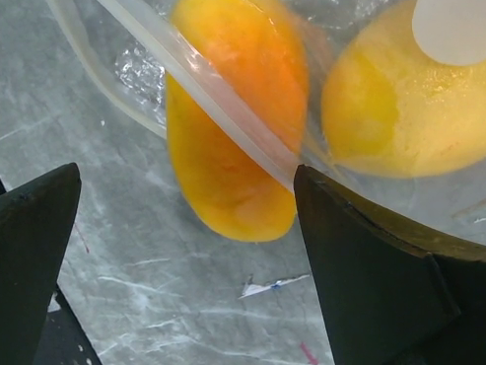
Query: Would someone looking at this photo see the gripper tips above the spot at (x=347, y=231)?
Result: Yes.
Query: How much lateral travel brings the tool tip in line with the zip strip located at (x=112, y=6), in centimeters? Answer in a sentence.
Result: Measured left/right from the fingertips, the zip strip located at (x=112, y=6) sits 4.0 cm left.
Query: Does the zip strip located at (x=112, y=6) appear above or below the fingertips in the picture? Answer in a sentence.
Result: In the picture, the zip strip located at (x=112, y=6) is above the fingertips.
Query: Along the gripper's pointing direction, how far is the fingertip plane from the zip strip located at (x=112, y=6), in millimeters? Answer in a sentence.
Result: The remaining forward travel before the fingers are even with the zip strip located at (x=112, y=6) is 94 mm.
